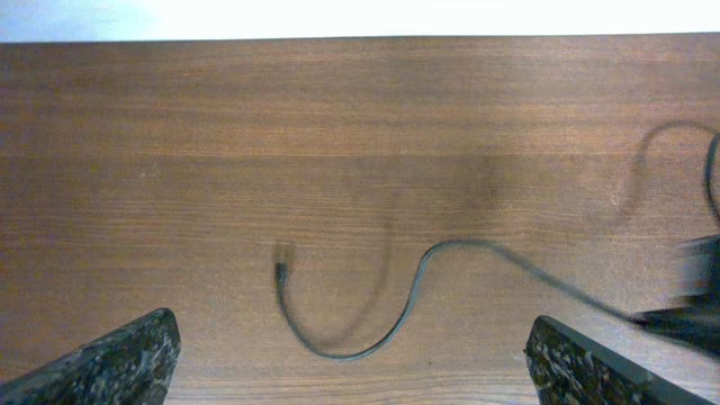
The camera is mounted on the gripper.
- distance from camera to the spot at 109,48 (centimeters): 45.3
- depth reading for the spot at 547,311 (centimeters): 38.9
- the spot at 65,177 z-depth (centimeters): 43.0
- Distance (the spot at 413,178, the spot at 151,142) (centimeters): 31.3
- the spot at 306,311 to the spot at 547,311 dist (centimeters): 25.9
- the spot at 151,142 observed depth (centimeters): 43.3
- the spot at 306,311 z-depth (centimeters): 39.7
